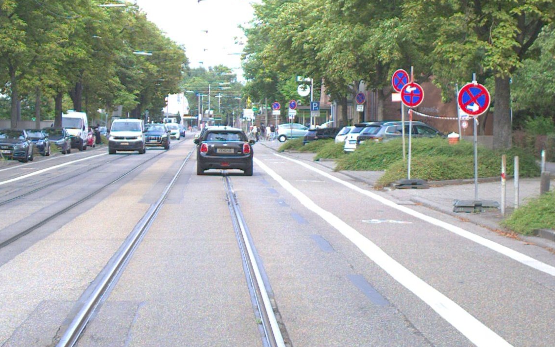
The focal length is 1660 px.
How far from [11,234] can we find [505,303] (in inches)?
388

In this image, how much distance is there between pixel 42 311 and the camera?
43.7ft

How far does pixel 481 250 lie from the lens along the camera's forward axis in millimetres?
21353

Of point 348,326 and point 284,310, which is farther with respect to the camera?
point 284,310

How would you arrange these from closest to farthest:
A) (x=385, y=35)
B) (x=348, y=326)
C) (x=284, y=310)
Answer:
(x=348, y=326), (x=284, y=310), (x=385, y=35)

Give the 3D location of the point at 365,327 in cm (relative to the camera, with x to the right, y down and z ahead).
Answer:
(67, 116, 1267)

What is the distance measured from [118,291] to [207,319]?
8.19 feet

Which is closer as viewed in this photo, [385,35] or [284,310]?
[284,310]

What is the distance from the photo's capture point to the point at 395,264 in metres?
18.6

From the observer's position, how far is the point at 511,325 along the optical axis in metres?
13.1

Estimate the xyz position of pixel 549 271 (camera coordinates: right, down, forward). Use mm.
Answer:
(2970, 1060, 18310)

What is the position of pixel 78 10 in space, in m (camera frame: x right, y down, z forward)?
(-9.37, -7.62, 77.95)

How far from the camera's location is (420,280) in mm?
16820

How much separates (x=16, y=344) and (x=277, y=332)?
6.59 ft

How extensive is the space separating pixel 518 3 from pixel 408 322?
30396mm

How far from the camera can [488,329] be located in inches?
504

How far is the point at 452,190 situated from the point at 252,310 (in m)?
26.4

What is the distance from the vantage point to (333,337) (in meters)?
12.0

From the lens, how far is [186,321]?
42.2 ft

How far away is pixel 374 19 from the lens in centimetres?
7331

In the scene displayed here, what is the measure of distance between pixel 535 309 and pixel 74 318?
158 inches

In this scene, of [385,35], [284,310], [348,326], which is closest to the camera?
[348,326]
